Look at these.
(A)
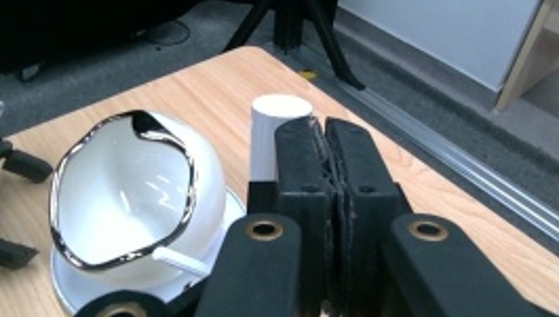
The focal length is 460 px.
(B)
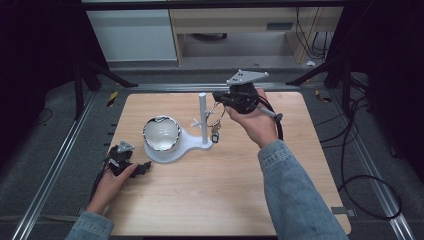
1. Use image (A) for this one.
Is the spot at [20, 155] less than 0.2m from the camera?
No.
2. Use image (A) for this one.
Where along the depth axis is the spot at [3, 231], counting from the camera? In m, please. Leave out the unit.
0.42
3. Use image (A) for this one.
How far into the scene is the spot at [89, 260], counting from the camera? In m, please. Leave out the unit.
0.34
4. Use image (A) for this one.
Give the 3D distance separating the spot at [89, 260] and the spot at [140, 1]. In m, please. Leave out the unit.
1.45
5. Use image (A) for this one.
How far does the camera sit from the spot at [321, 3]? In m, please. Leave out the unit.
1.68
